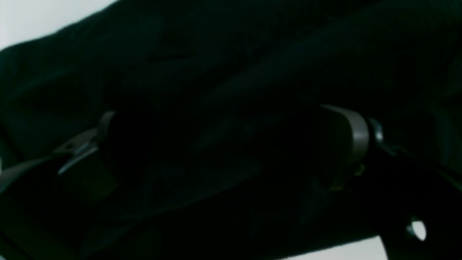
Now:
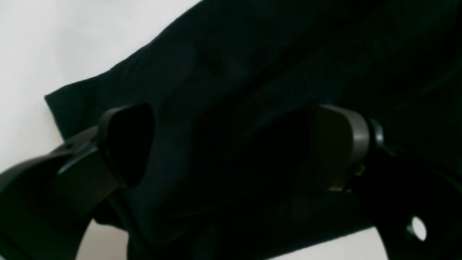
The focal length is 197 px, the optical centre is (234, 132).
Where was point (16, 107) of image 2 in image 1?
out of view
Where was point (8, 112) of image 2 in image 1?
out of view
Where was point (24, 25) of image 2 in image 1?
out of view
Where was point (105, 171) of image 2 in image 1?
on the gripper
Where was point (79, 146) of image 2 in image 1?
on the gripper
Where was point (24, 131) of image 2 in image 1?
out of view
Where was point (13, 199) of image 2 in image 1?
on the gripper
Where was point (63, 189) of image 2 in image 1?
on the gripper
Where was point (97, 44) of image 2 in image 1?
out of view
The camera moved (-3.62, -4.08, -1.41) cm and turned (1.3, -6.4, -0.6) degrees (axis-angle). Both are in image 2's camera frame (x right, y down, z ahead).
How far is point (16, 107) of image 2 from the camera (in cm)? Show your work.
In image 1: out of view, so can't triangulate
Depth by eye ~ 18.9 cm
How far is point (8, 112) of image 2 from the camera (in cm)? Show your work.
In image 1: out of view, so can't triangulate
Depth by eye ~ 19.1 cm
